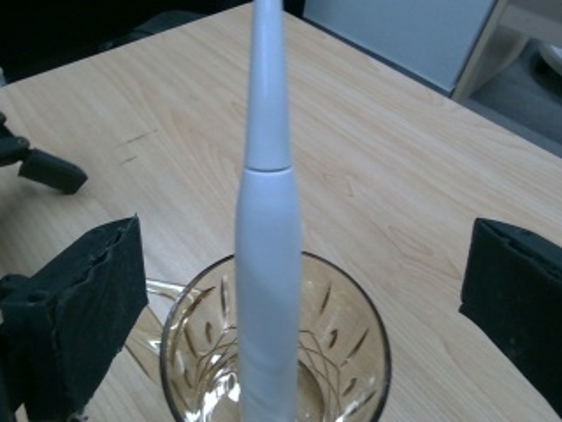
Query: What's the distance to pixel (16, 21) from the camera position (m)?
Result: Around 1.061 m
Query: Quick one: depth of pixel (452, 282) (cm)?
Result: Around 26.2 cm
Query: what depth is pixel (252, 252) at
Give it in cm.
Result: Around 12.3 cm
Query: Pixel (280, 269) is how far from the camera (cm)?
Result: Around 12.6 cm
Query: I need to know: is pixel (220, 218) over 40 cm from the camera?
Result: Nope
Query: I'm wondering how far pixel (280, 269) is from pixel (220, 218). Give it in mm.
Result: Around 158 mm
